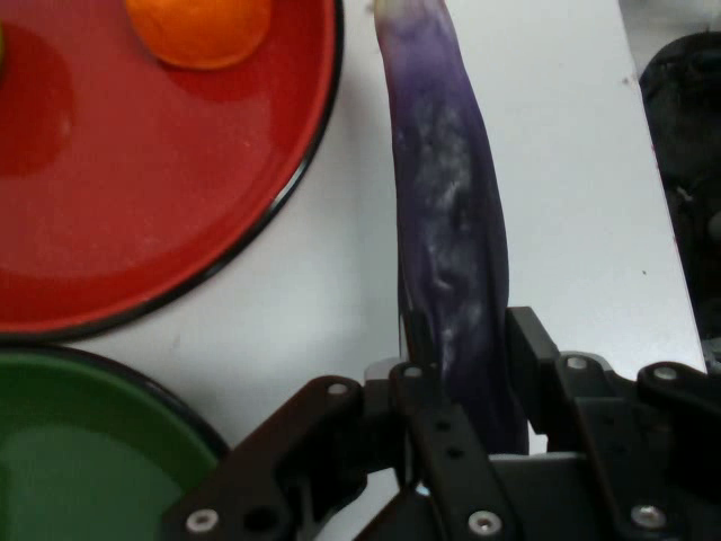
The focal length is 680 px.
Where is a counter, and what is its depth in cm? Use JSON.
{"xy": [563, 135], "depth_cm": 29.2}
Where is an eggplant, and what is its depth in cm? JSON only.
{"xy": [450, 225], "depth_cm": 19.6}
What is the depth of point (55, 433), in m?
0.267
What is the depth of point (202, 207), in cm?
29.5
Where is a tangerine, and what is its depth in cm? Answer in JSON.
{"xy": [199, 27], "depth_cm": 27.9}
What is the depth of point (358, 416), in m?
0.145
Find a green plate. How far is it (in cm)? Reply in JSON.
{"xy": [91, 452], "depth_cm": 26.5}
